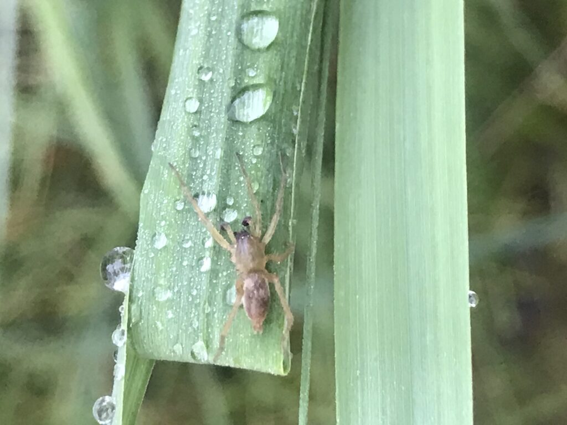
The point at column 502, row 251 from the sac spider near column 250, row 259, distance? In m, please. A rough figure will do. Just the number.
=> 0.03
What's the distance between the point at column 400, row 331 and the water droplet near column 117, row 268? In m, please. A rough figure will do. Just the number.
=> 0.02
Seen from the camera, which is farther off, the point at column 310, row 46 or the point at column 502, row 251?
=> point at column 502, row 251
